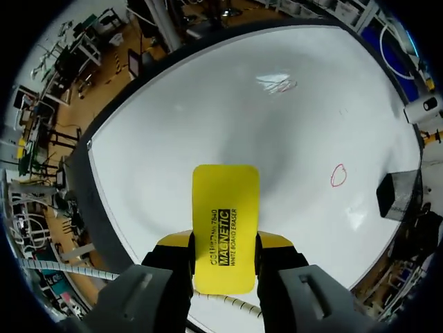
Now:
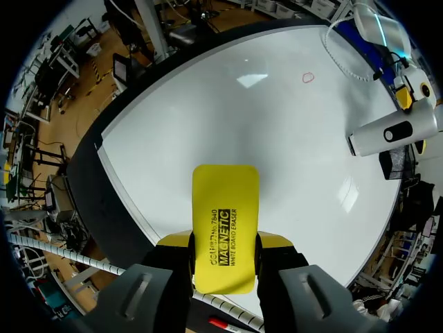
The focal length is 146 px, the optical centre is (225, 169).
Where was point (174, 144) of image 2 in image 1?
[133, 156]
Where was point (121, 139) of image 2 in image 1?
[103, 145]
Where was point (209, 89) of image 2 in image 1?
[167, 104]
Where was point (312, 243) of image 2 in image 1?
hidden
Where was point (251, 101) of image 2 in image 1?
[203, 117]
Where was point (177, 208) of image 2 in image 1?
[130, 209]
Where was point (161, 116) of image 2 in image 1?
[129, 129]
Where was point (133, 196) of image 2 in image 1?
[106, 193]
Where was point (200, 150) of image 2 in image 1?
[149, 164]
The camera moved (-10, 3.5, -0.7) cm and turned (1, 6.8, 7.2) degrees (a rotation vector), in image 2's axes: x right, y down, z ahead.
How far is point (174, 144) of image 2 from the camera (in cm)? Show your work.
Match in image 1: (133, 156)
Lens distortion: too large to triangulate
Estimated depth ≈ 18.5 cm
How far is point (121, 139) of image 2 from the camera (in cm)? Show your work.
Match in image 1: (103, 145)
Lens distortion: too large to triangulate
Estimated depth ≈ 18.4 cm
